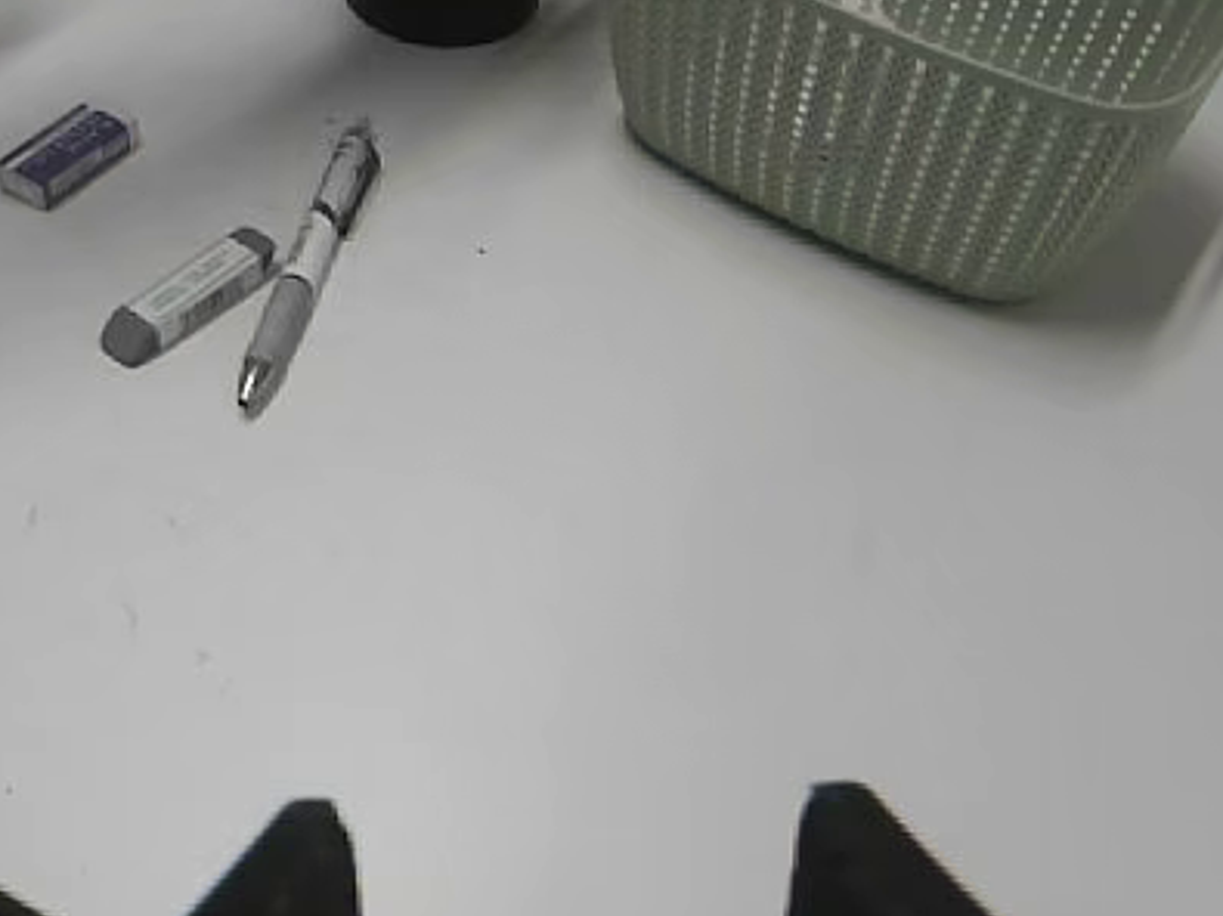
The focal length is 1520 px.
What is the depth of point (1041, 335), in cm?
50.9
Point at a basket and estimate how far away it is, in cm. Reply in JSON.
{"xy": [952, 94], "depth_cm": 45.6}
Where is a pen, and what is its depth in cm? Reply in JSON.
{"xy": [354, 165], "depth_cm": 52.3}
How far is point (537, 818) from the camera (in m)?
0.38
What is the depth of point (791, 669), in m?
0.41
